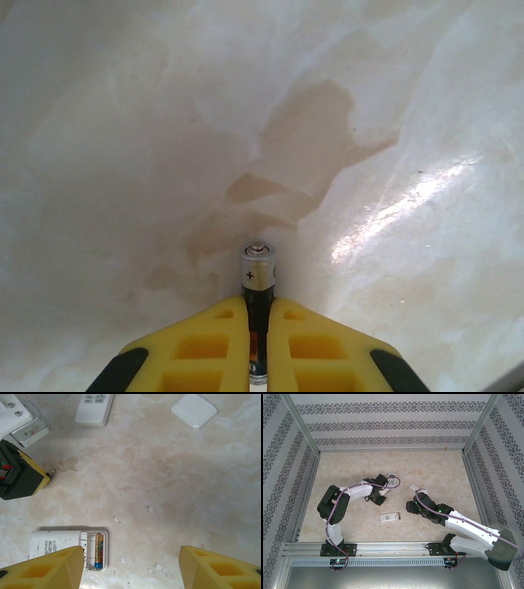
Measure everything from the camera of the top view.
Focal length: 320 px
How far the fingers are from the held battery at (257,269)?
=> Approximately 1.8cm.
